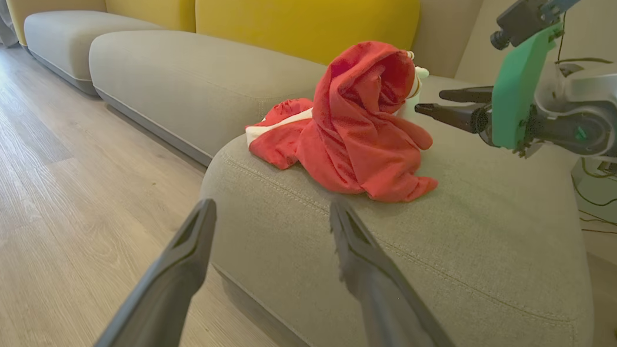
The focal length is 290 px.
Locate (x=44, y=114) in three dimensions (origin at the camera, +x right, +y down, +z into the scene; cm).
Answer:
(-125.7, -28.4, 122.3)

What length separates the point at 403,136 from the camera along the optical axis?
1.237 feet

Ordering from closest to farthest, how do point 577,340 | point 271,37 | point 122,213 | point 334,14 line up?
point 577,340
point 122,213
point 334,14
point 271,37

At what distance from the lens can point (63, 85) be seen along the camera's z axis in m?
1.563

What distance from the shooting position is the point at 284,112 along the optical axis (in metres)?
0.500

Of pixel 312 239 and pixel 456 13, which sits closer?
pixel 312 239

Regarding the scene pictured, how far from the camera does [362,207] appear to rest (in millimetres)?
367

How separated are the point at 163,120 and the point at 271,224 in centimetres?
78.2

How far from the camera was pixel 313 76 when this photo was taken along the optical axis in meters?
0.943

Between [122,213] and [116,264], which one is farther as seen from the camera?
[122,213]

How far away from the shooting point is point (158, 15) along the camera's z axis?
1.738m

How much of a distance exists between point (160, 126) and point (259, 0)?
75.6 centimetres

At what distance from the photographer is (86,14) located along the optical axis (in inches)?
65.37

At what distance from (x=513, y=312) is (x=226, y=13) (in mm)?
1617

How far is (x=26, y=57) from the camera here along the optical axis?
1998mm

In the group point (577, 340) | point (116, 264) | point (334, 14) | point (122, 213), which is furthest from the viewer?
point (334, 14)

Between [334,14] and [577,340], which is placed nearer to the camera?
[577,340]

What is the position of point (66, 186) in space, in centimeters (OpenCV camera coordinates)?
(-77.0, 4.0, 83.0)

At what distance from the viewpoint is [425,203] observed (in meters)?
0.381

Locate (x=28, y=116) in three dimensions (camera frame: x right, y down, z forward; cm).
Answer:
(-130.2, -26.6, 118.2)

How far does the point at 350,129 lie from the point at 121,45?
121.4 cm

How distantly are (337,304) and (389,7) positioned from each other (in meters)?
1.062

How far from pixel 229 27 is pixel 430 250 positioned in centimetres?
150.1
